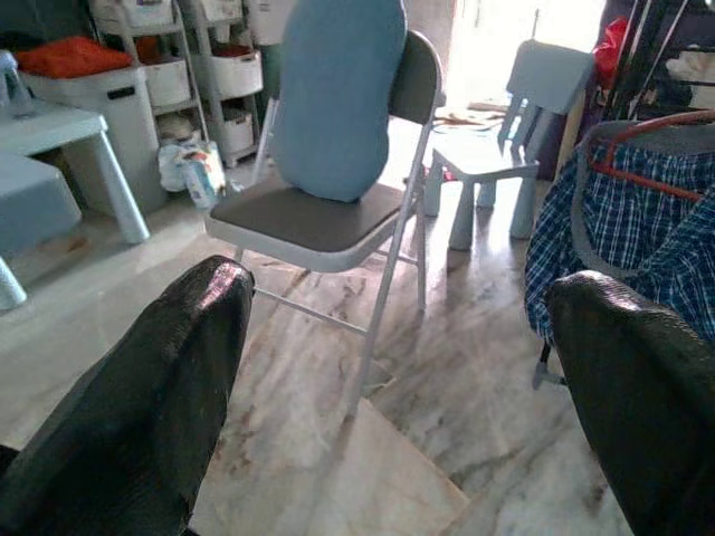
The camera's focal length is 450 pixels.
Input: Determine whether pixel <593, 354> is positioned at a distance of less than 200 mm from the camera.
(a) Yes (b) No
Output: a
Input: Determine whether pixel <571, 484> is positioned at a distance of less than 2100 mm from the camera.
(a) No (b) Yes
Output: b
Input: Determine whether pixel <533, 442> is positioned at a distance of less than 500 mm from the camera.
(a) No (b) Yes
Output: a
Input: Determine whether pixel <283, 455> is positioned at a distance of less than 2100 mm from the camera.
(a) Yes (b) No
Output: a
